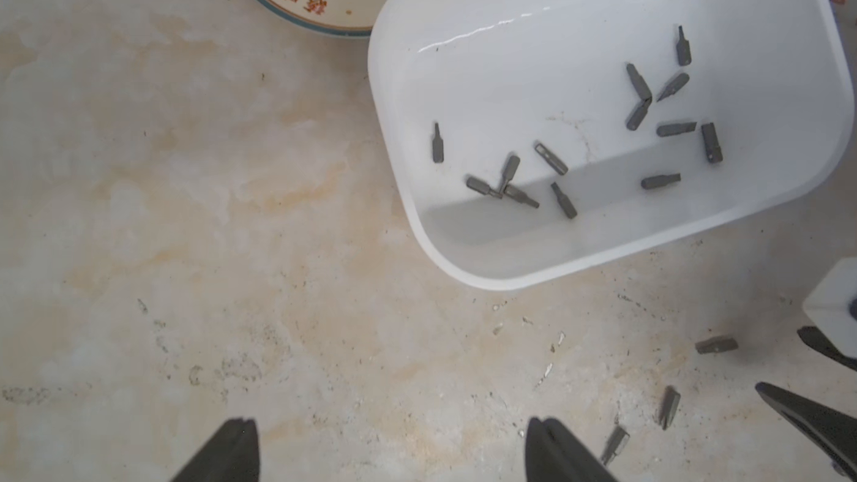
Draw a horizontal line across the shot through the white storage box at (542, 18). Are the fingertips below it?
Yes.
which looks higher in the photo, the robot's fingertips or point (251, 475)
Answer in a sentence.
In the photo, the robot's fingertips appear higher than point (251, 475).
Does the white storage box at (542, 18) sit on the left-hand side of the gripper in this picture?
No
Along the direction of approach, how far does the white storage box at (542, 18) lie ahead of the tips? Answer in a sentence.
The approach-axis offset between the TCP and the white storage box at (542, 18) is 0.230 meters.
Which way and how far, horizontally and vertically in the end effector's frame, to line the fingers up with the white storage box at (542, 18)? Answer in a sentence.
In the end effector's frame, pointing the fingers straight at the white storage box at (542, 18) calls for a shift of 0.112 meters right and 0.058 meters up.
